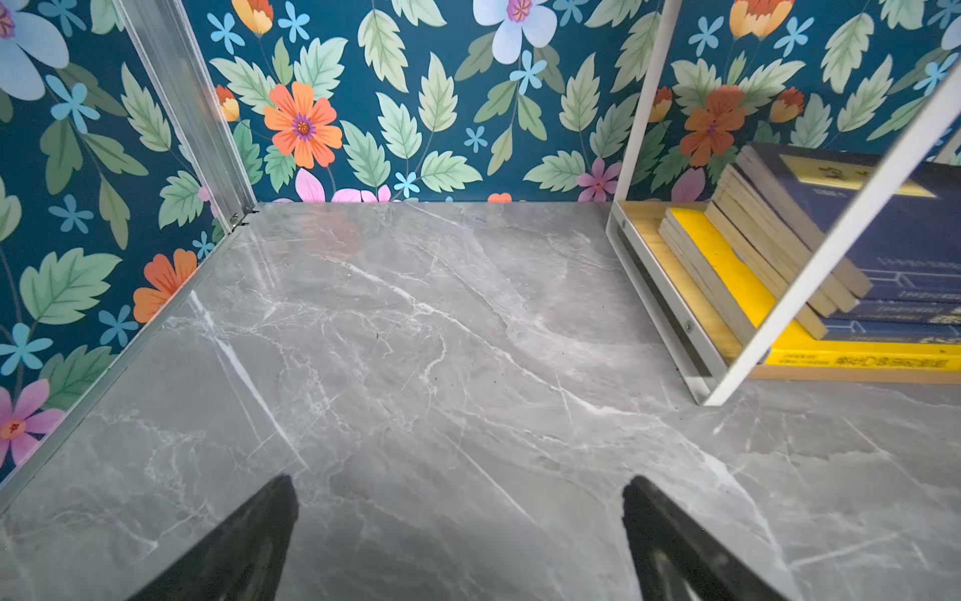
How much left-right adjustment before the fingers are lined up with the yellow label at pixel (832, 174)? (in centimetres) No need to be exact.
right 25
Along the gripper's forward direction, how far do the fingertips have left to the yellow book? (in centimetres) No need to be exact. Leave out the unit.
9
Along the direction of approach, how far does the yellow label at pixel (832, 174) lie ahead of the tips? (in centimetres) No need to be exact. Leave out the unit.
18
For alignment with the yellow book, would you move the gripper left or right?
right
How big a vertical shift, in the gripper's own frame, aims the gripper at the yellow label at pixel (832, 174)? (in centimetres) No need to be exact.
up 6
